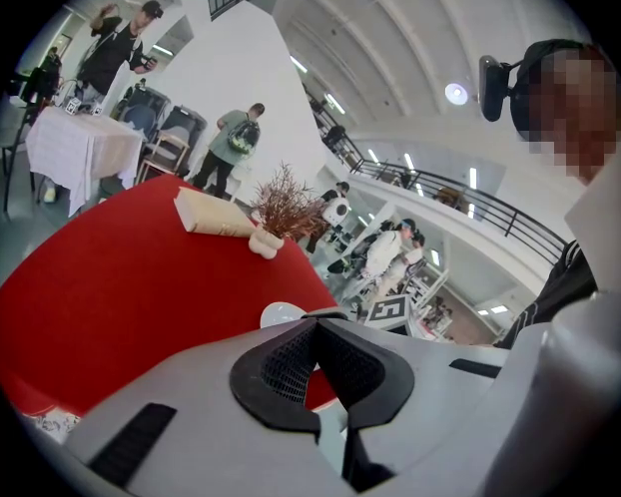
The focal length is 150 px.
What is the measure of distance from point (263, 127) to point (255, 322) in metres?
3.270

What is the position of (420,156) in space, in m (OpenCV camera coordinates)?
(3.207, -2.687, 3.375)

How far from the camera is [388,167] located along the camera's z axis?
13.769 ft

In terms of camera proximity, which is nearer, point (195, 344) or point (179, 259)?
point (195, 344)

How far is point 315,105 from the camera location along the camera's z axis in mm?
3560

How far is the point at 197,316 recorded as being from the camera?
17.8 cm

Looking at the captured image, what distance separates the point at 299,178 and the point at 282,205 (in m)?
3.232

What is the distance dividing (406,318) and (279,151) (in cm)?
336.3

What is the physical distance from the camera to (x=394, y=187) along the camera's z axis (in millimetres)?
3510

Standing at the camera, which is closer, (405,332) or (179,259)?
(405,332)

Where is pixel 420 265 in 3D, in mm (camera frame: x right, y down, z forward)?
(1940, 316, 2301)

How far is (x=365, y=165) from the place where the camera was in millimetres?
4855

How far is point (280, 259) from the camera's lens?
0.521m

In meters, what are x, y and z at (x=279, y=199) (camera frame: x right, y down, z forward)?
(-0.083, -0.129, 0.380)

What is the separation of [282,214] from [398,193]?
4003 mm

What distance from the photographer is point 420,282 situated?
255.9cm

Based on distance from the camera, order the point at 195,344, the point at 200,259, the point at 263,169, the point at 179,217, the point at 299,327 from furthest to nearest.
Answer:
the point at 263,169 > the point at 179,217 > the point at 200,259 > the point at 195,344 > the point at 299,327

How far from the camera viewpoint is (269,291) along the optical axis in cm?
34.2

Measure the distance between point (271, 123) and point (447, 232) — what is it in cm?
410.1

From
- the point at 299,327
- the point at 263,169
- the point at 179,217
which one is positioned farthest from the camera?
the point at 263,169

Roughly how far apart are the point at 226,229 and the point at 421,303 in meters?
3.407

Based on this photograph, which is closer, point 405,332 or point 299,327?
point 299,327

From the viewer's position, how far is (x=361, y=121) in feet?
14.627
